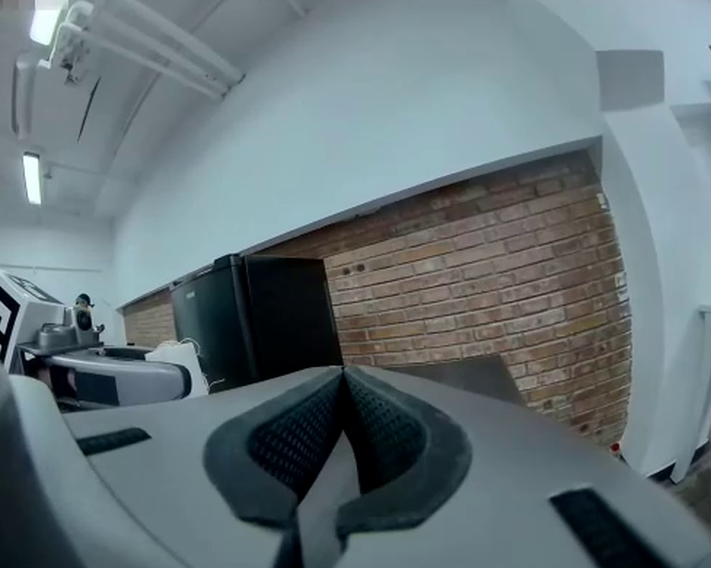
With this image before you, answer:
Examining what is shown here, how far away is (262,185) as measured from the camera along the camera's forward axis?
1.016m

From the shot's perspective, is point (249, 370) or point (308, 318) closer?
point (249, 370)

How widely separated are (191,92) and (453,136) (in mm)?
2295

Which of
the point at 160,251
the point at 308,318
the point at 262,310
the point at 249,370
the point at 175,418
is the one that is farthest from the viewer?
the point at 160,251

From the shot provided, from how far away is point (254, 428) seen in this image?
54mm

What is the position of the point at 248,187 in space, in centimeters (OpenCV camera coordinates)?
(-59.5, -52.6, 106.3)

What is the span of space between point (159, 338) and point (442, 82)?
10.107 ft

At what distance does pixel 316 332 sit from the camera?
671 millimetres

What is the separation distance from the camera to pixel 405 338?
889 millimetres

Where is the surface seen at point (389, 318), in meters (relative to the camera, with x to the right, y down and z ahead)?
(0.142, 0.144, 0.914)

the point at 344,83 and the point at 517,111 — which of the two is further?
the point at 344,83

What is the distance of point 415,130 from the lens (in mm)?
696

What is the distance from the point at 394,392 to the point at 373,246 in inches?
34.43

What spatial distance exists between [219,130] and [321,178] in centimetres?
113.9

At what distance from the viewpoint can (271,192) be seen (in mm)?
990

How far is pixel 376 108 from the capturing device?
2.465 feet

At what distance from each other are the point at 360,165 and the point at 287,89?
30.66 inches

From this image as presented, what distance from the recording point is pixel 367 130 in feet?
2.536

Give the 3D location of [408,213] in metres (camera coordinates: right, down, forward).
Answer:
(0.222, -0.288, 0.863)

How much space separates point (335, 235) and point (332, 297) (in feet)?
0.962

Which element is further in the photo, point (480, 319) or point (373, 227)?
point (373, 227)

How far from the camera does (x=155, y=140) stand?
163.4 cm

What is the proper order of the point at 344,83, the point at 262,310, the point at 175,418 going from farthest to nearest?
the point at 344,83 > the point at 262,310 > the point at 175,418
